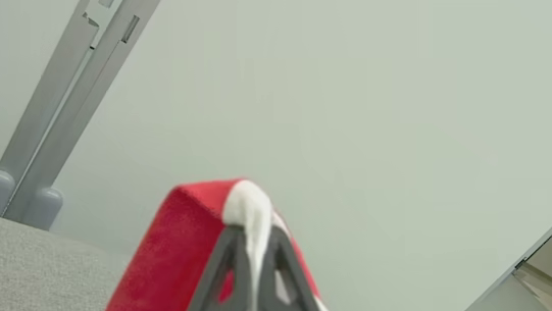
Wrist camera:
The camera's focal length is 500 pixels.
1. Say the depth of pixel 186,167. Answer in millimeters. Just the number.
716
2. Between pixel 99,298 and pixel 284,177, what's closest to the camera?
pixel 99,298
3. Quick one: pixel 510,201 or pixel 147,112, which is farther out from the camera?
pixel 510,201
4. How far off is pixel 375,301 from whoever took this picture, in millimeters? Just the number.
1025
